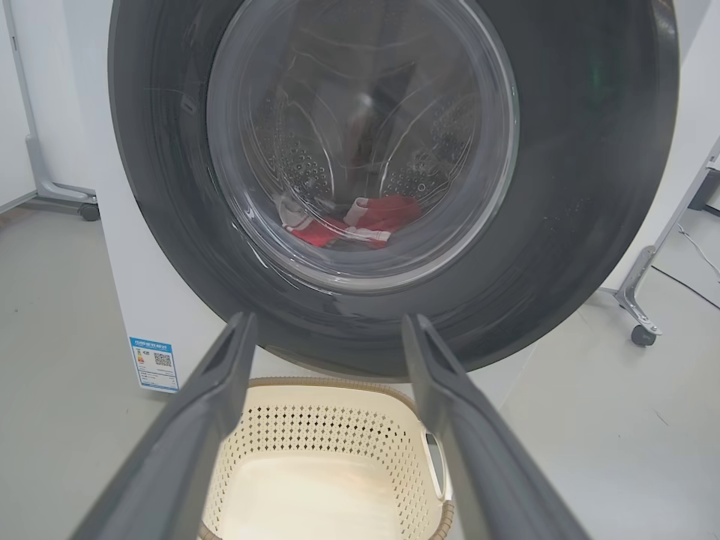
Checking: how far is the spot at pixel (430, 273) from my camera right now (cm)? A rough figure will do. 43 cm
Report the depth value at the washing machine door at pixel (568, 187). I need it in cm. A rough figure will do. 35 cm
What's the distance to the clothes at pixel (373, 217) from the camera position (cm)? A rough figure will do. 48 cm
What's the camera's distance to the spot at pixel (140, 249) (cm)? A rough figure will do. 44 cm
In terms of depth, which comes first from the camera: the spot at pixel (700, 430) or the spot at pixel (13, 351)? the spot at pixel (13, 351)
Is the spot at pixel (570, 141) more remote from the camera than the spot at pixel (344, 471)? no
